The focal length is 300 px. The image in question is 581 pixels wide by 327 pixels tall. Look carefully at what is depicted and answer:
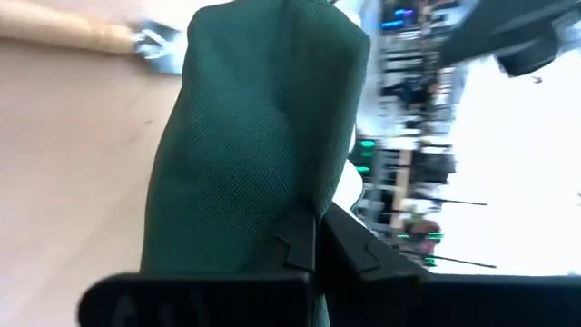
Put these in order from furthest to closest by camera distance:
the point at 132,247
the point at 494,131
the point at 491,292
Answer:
the point at 494,131 → the point at 132,247 → the point at 491,292

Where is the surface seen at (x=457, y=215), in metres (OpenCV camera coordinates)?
(2.040, 0.655, 3.563)

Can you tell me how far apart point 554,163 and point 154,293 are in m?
4.441

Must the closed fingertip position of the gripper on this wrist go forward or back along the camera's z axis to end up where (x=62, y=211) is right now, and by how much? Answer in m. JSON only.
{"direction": "forward", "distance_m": 0.050}

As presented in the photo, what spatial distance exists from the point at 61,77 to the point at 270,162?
134 millimetres

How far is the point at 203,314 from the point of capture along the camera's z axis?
0.035 meters

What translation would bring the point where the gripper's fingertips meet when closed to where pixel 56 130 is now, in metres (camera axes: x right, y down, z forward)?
(-0.134, -0.035, 0.045)

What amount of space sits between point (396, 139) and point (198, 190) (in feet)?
14.092

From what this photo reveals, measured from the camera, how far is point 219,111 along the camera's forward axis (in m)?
0.103

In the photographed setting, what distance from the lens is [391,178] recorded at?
12.772 feet

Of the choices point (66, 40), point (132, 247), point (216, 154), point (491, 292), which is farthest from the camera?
point (132, 247)

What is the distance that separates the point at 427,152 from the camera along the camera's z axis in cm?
390.6

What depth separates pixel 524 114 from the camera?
11.432 feet

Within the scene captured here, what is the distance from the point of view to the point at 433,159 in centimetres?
385.2

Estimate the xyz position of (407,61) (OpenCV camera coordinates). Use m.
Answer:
(1.874, -1.607, 4.673)

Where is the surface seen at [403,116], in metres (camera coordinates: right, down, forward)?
(1.621, -0.645, 4.181)

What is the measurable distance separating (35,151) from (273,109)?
0.423 ft

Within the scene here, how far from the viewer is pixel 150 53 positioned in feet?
0.659

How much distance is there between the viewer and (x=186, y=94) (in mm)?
105

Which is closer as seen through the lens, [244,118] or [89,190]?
[244,118]

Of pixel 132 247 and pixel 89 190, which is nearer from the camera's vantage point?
pixel 89 190

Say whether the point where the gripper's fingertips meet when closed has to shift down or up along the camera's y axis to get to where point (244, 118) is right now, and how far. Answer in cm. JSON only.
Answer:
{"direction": "up", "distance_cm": 3.4}

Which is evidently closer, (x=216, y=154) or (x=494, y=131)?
(x=216, y=154)

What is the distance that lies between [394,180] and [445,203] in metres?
0.665

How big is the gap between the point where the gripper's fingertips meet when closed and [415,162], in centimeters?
417.1

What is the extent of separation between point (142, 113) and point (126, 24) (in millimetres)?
57

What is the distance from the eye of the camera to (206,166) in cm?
10.1
